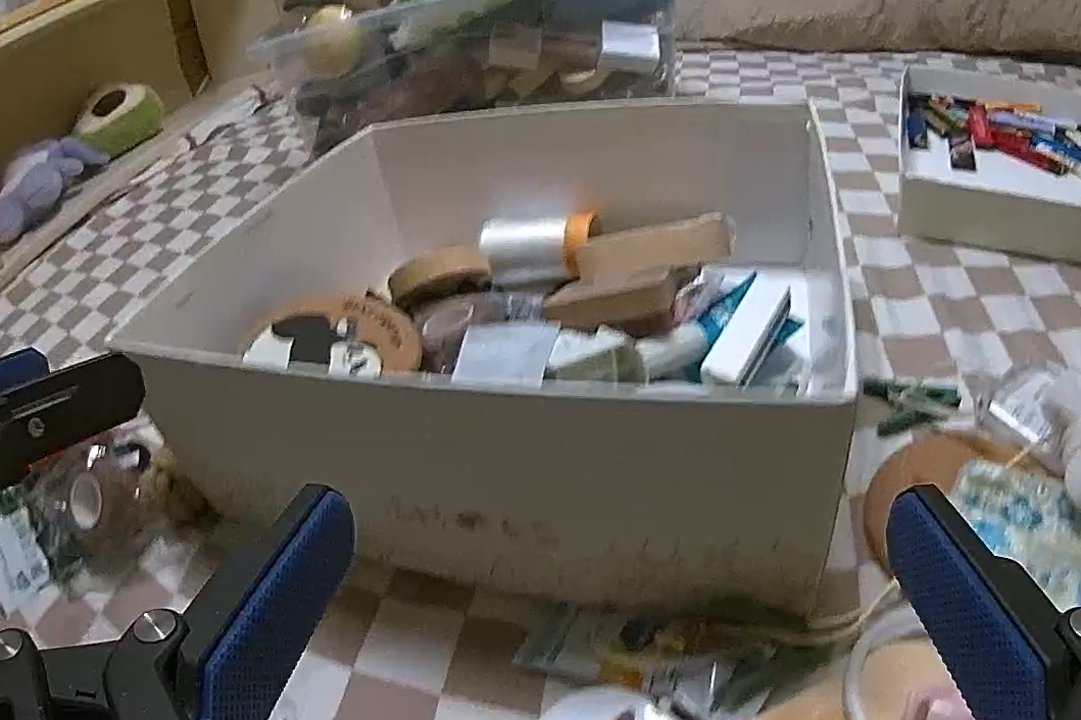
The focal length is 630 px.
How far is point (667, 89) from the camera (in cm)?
49.4
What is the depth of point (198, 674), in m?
0.056
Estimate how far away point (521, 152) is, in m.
0.404
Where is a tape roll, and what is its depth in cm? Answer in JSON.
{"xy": [451, 271], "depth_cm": 36.0}
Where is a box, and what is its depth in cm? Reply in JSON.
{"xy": [632, 497], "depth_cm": 17.6}
